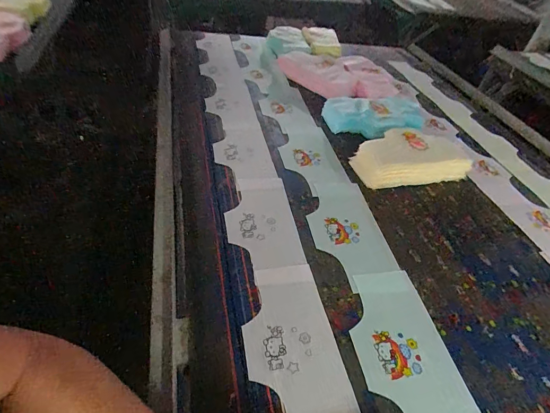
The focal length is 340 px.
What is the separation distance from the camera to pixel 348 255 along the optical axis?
0.72 m

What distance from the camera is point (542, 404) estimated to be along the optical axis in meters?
0.55

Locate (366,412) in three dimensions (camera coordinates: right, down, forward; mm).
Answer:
(136, 305, 507)

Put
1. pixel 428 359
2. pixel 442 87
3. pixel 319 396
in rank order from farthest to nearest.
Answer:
pixel 442 87 > pixel 428 359 > pixel 319 396

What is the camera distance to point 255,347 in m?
0.55

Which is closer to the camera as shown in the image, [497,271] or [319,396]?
[319,396]

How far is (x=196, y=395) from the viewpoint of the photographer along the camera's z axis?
1.667 feet

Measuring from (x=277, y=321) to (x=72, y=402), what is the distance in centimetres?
31.3

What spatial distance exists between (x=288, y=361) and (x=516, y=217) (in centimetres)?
72.5

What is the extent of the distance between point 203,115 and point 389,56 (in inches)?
39.38

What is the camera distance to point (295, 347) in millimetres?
563

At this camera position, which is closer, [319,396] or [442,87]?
[319,396]

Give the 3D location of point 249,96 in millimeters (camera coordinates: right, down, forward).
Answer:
(-87, -368, 1149)

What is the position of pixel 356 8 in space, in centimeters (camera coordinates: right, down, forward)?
(51.1, -123.6, 214.2)

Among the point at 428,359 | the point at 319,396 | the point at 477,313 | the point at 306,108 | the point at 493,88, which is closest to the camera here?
the point at 319,396

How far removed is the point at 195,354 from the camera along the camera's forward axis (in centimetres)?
54.7

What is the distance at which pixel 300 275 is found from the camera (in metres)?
0.66

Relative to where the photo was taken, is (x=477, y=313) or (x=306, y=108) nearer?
(x=477, y=313)

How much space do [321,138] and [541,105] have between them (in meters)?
1.32

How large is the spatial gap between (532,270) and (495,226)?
126 mm

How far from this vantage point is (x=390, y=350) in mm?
579

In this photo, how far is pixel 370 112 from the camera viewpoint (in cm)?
102.6
